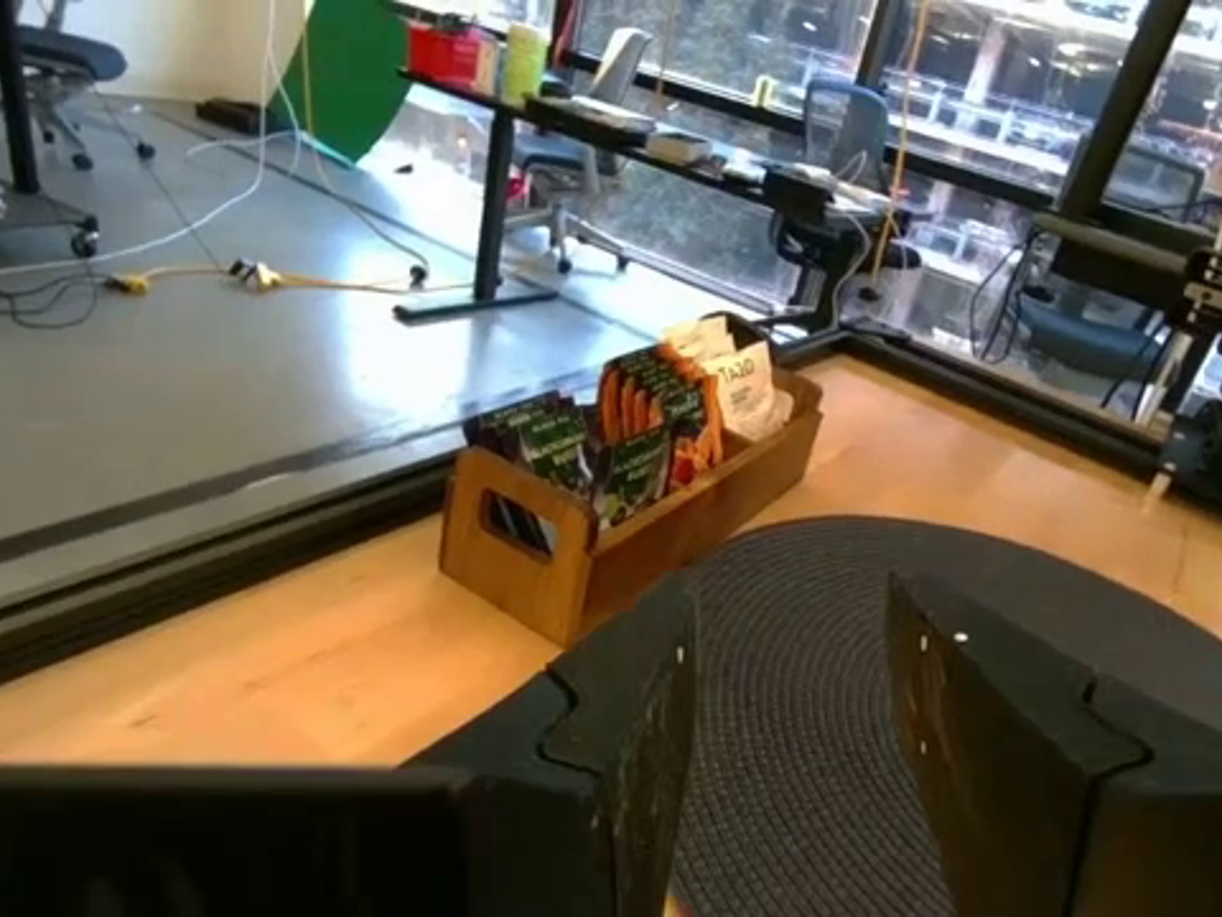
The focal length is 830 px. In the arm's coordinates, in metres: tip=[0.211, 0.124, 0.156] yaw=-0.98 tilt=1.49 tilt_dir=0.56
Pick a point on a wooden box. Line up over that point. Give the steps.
Wooden box: at (558, 589)
Where the gripper would land: below the image
Error right in the image ≈ -0.043 m
Error up in the image ≈ 0.194 m
Image right, in the arm's axes = (cos(yaw), sin(yaw)) = (cos(-0.98), sin(-0.98)) = (0.557, -0.830)
Image up, in the arm's axes = (-sin(yaw), cos(yaw)) = (0.830, 0.557)
Move = error right × image right + error up × image up = -0.043 × (0.557, -0.830) + 0.194 × (0.830, 0.557) = (0.137, 0.144) m
Target = tip + move = (0.211, 0.124) + (0.137, 0.144) = (0.348, 0.268) m
Length of the move = √(0.137² + 0.144²) = 0.199 m
Lined up already (within 0.02 m)? 0.199 ≥ 0.02, so no
